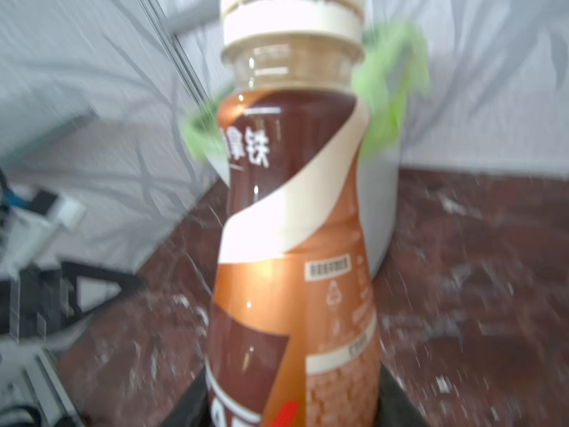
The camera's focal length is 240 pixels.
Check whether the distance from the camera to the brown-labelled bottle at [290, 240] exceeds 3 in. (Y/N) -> N
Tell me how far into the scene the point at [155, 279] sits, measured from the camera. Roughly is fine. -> Roughly 24 in.
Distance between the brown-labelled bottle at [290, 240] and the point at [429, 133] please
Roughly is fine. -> Just about 23 in.
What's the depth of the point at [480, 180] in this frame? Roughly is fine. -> The point at [480, 180] sits about 18 in away.
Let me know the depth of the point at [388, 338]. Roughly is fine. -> Its depth is about 14 in.
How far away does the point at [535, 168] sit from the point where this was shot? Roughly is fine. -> 18 in, roughly.
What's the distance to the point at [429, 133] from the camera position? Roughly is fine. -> 21 in.
